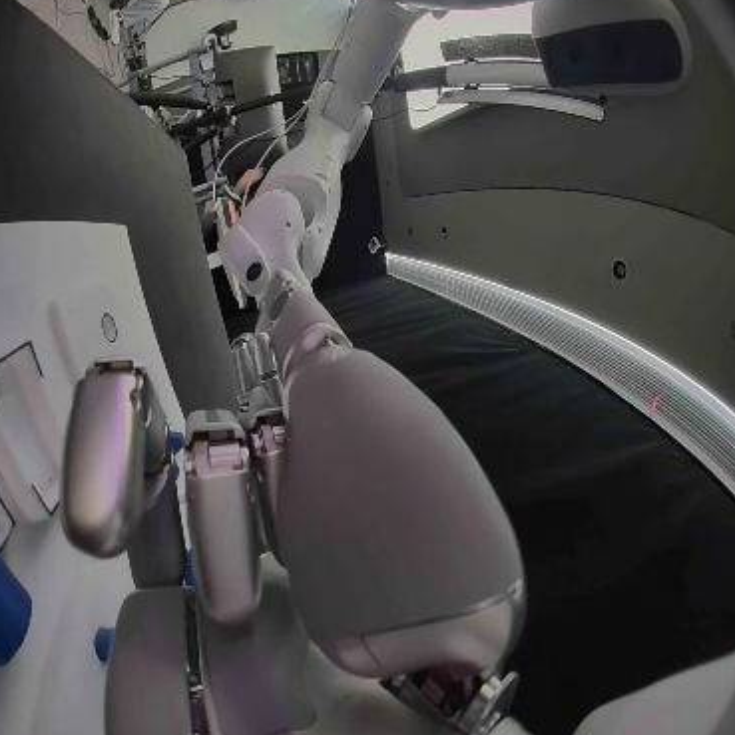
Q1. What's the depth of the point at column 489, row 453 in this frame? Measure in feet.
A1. 3.5

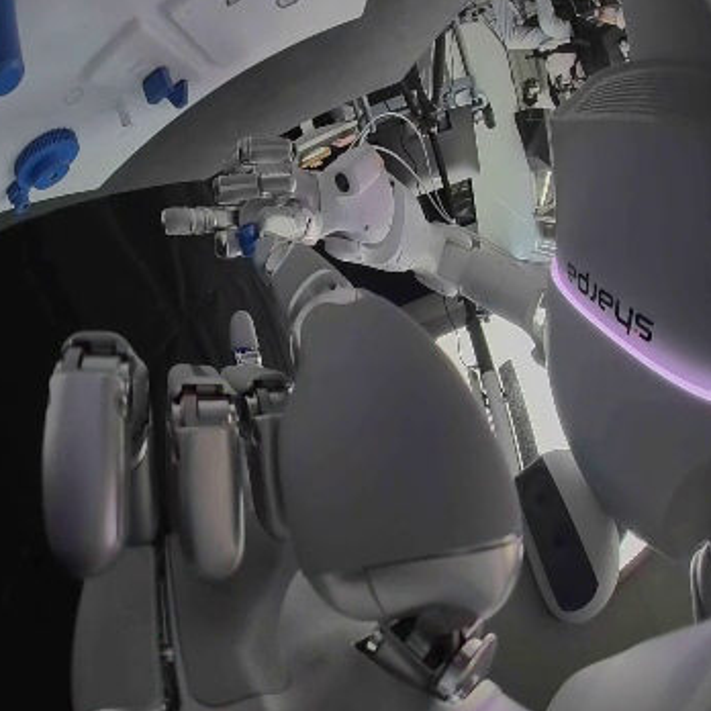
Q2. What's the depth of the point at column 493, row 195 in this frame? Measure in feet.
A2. 12.6

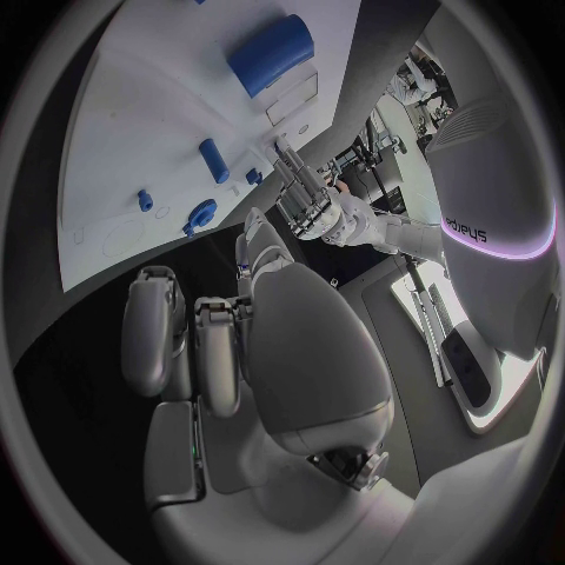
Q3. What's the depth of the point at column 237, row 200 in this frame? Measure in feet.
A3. 1.2

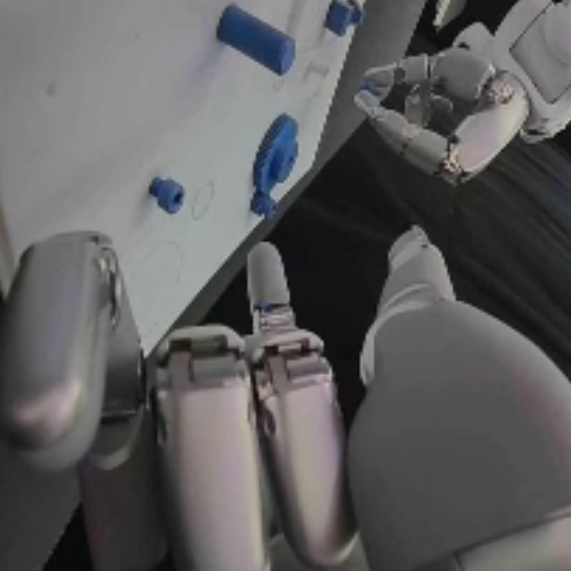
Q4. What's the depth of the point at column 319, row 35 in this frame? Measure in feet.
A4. 1.0

